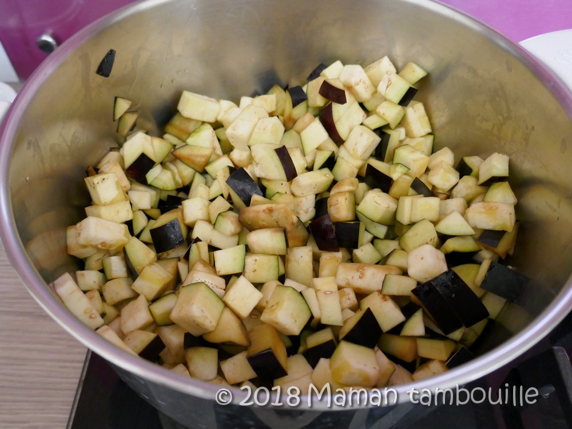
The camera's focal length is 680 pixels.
For a two-finger grasp, how wide is the purple eggplant skin near (x=460, y=298)? [mm] Roughly is fine. Say it as you would aloud.
Answer: Thirteen millimetres.
How far should the jaws open to grab the diced eggplant near (x=267, y=353)? [mm] Roughly is fine. Say it as you would aloud.
Answer: Eighteen millimetres.
How long is the white vegetable cube near (x=76, y=301), measured along its longest visible side? [mm] Roughly is fine. Say it as you would aloud.
Answer: Twenty-eight millimetres.
how long is the purple eggplant skin near (x=460, y=298)
[mm] Roughly is fine. Say it as you would aloud.
Answer: Twenty-nine millimetres.
